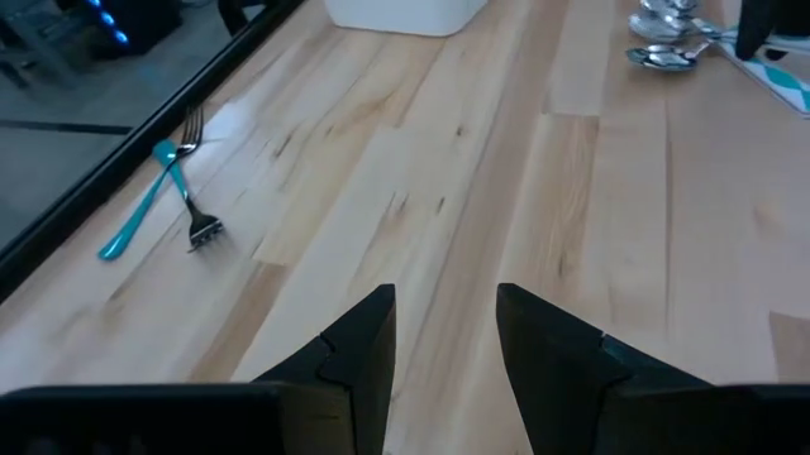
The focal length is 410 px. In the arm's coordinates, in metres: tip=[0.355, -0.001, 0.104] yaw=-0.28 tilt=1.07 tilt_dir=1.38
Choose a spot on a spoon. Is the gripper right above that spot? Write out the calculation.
Spoon: at (665, 57)
Spot straight below the gripper: (472, 426)
Offset right in the picture ≈ 0.180 m
Offset up in the picture ≈ 0.257 m
Picture right, in the arm's axes = (cos(yaw), sin(yaw)) = (cos(-0.28), sin(-0.28)) = (0.961, -0.276)
Picture up, in the arm's axes = (-sin(yaw), cos(yaw)) = (0.276, 0.961)
Move = offset right * picture right + offset up * picture up = 0.180 * (0.961, -0.276) + 0.257 * (0.276, 0.961) = (0.244, 0.197) m
Goal = tip + move = (0.355, -0.001) + (0.244, 0.197) = (0.599, 0.196) m
Length of the move = sqrt(0.244^2 + 0.197^2) = 0.314 m
Lined up (within 0.02 m)? 0.314 >= 0.02, so no
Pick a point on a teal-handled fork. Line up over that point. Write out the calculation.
Teal-handled fork: at (167, 153)
Spot straight below the gripper: (472, 426)
Offset right in the picture ≈ -0.266 m
Offset up in the picture ≈ 0.260 m
Picture right, in the arm's axes = (cos(yaw), sin(yaw)) = (cos(-0.28), sin(-0.28)) = (0.961, -0.276)
Picture up, in the arm's axes = (-sin(yaw), cos(yaw)) = (0.276, 0.961)
Move = offset right * picture right + offset up * picture up = -0.266 * (0.961, -0.276) + 0.260 * (0.276, 0.961) = (-0.184, 0.323) m
Goal = tip + move = (0.355, -0.001) + (-0.184, 0.323) = (0.171, 0.322) m
Length of the move = sqrt((-0.184)^2 + 0.323^2) = 0.372 m
Lined up before moving (within 0.02 m)? 0.372 >= 0.02, so no
